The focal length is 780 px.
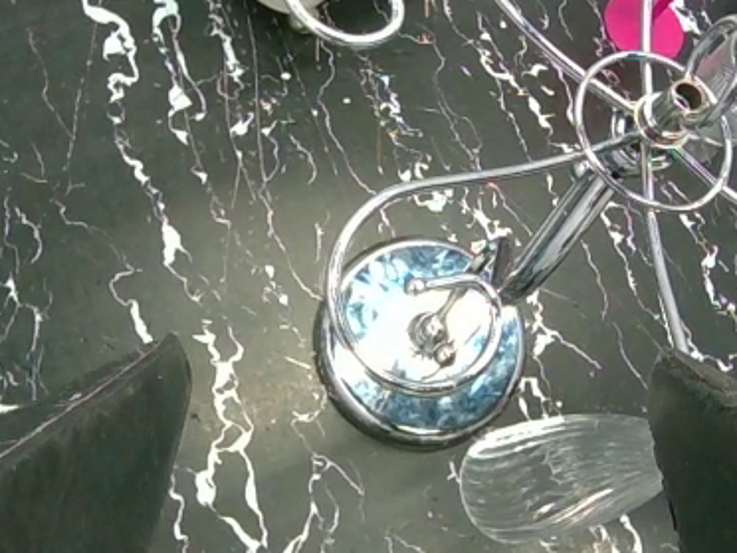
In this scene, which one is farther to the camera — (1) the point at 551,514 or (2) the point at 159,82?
(2) the point at 159,82

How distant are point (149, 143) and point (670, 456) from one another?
48.1cm

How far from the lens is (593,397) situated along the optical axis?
0.55m

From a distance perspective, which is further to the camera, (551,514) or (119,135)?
(119,135)

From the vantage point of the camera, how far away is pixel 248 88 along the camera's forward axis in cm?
57.5

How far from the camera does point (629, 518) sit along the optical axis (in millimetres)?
527

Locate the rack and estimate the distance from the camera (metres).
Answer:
[646, 127], 0.231 metres

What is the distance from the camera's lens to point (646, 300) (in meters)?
0.58

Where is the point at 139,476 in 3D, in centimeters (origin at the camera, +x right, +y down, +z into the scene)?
(-3.7, 3.2, 12.9)

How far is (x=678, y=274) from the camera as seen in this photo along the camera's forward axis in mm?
590

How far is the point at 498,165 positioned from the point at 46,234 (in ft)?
1.06

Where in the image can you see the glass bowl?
(567,474)

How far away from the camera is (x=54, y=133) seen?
54.1 centimetres

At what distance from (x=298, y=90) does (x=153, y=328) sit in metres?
0.20

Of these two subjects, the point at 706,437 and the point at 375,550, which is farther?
the point at 375,550

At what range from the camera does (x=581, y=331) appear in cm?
56.3

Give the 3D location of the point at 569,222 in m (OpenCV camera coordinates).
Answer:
(0.069, -0.018, 0.264)

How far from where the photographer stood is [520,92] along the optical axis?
61.5 cm

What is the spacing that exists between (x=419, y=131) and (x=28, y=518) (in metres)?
0.52
